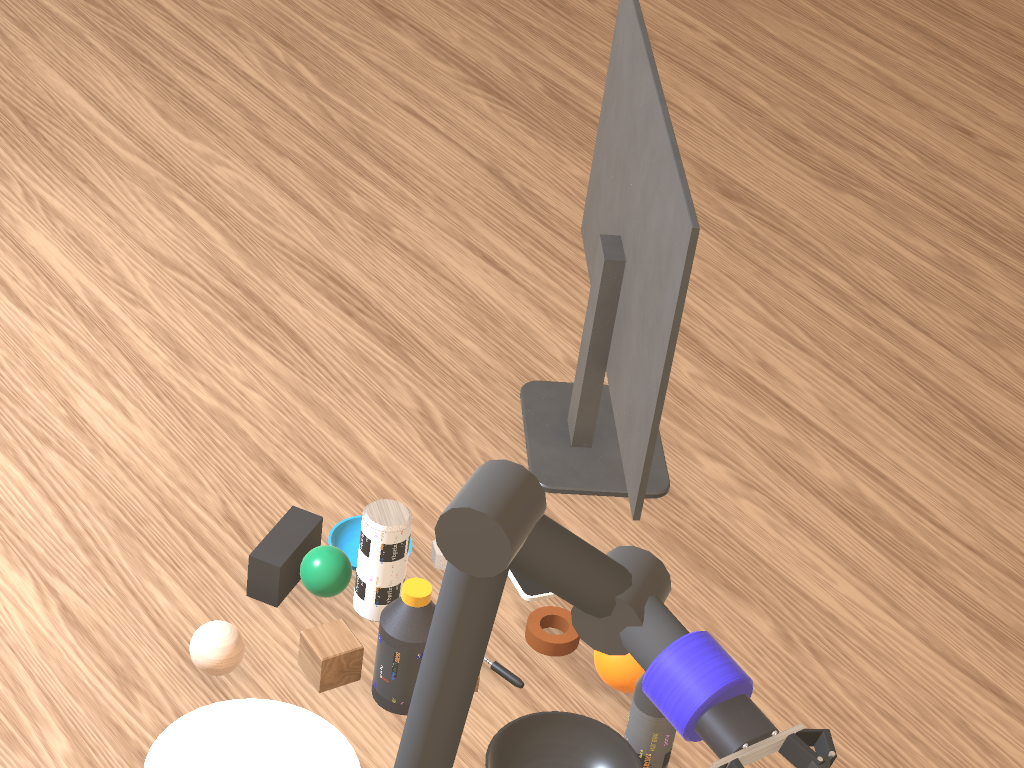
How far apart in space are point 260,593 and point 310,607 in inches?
2.21

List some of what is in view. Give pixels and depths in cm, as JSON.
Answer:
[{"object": "block", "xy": [330, 655], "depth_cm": 210.8}]

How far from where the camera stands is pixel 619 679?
2151 millimetres

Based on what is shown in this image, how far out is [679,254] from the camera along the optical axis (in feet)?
6.804

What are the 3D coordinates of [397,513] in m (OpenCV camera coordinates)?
(-0.120, 0.136, 2.172)

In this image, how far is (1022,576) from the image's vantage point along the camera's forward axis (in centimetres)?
243.4

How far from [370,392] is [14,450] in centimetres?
44.3

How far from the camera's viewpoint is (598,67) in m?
3.389

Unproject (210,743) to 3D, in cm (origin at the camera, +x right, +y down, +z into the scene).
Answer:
(-29.8, 35.6, 204.4)

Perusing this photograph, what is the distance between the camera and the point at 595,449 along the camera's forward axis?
251.6 cm

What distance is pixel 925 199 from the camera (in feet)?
10.368

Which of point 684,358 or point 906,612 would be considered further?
point 684,358

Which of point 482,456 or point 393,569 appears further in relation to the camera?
point 482,456

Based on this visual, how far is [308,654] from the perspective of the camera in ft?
6.987

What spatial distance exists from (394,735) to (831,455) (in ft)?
2.498

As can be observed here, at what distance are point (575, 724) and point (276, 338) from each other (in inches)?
30.59

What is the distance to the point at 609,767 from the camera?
6.791 feet
